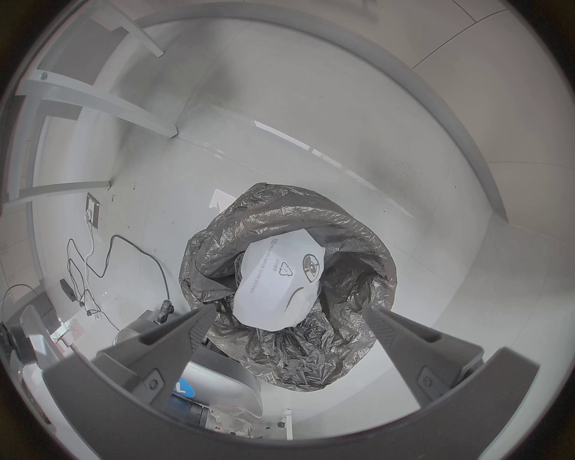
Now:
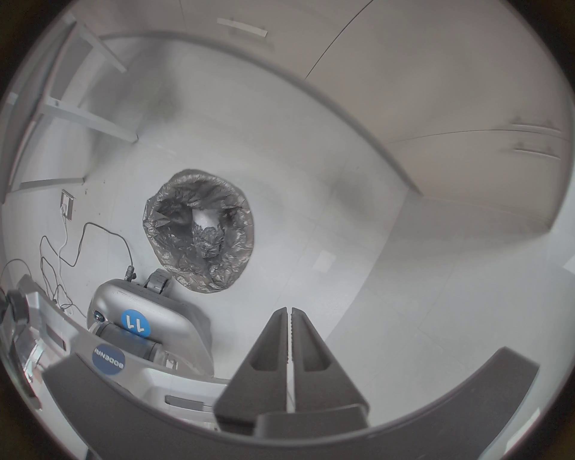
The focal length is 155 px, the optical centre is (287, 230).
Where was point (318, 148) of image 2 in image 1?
[419, 159]
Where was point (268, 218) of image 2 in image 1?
hidden
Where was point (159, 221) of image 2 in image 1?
[209, 293]
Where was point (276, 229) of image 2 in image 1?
hidden
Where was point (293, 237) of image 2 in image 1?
hidden
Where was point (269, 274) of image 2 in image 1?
hidden
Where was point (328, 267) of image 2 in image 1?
[406, 306]
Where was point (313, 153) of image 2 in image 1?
[414, 166]
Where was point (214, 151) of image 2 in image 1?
[287, 154]
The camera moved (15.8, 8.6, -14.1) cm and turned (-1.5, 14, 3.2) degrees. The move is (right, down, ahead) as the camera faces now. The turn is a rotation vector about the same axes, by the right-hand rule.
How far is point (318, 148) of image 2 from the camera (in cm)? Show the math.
In image 1: (419, 159)
Lens distortion: too large to triangulate
Depth ≈ 56.5 cm
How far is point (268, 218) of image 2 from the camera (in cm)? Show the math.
In image 1: hidden, so can't triangulate
Depth ≈ 58.6 cm
